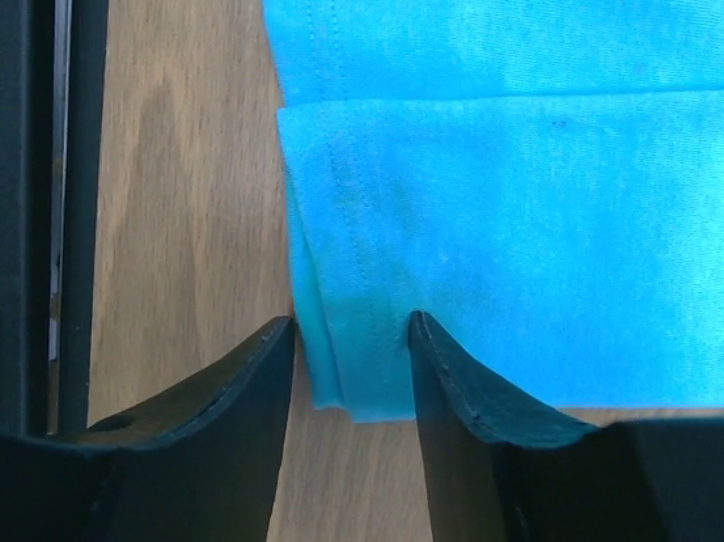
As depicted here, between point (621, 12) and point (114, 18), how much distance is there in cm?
12.6

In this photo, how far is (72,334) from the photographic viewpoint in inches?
6.43

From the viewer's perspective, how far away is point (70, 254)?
0.15m

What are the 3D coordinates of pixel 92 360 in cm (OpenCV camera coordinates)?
(-8.4, 2.8, 16.3)

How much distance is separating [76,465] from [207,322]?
0.370ft

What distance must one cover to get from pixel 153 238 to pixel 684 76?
146 millimetres

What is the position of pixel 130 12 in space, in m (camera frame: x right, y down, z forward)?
(-0.059, -0.066, 0.130)

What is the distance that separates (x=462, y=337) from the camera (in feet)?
0.49

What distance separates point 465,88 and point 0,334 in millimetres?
159

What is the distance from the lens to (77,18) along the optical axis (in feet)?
0.44

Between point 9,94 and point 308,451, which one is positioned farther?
point 308,451

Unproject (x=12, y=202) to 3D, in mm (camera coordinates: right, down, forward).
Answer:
(-101, -20, 149)

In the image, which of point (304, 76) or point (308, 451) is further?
point (308, 451)

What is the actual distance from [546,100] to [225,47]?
0.08 metres

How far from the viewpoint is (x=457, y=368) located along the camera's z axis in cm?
10.1

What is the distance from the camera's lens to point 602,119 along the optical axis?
0.13 meters

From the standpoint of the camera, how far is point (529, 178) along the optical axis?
0.440ft

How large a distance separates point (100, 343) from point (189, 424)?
103 mm

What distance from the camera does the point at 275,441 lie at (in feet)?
0.39

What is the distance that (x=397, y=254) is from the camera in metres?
0.14
